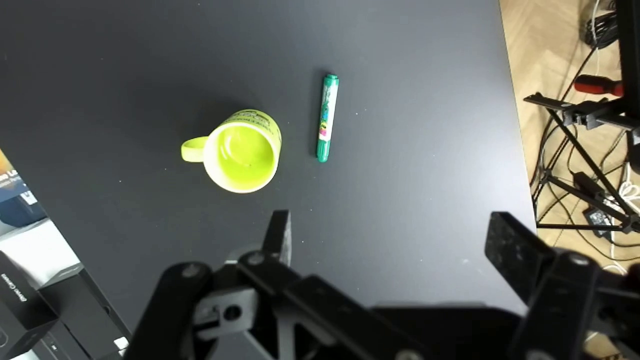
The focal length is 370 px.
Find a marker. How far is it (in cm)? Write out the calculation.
Pixel: (327, 117)
Edge pixels: (322, 162), (331, 74)
Size in pixels = sqrt((331 - 322)^2 + (162 - 74)^2) = 88 px
True size ≈ 11.9 cm
Depth = focal length * true size / size in pixels = 370 * 11.9 / 88 = 50.0 cm
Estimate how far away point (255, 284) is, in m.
0.105
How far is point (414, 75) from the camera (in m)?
0.494
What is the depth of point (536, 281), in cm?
12.6
